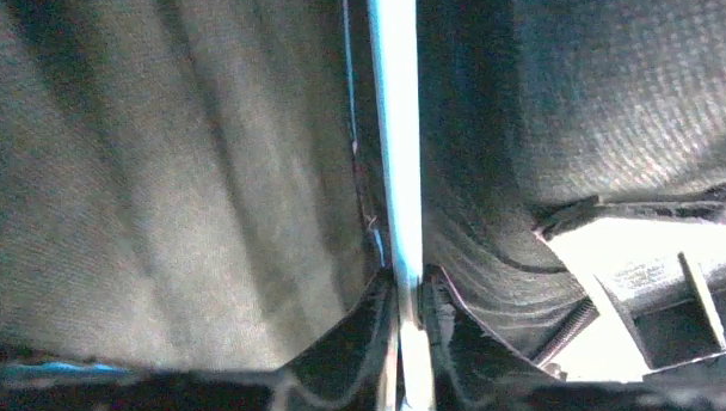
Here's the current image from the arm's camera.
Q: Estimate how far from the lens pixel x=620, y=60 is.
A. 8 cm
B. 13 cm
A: A.
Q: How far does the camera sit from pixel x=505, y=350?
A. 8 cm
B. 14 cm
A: A.
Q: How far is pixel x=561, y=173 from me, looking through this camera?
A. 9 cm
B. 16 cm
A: A.
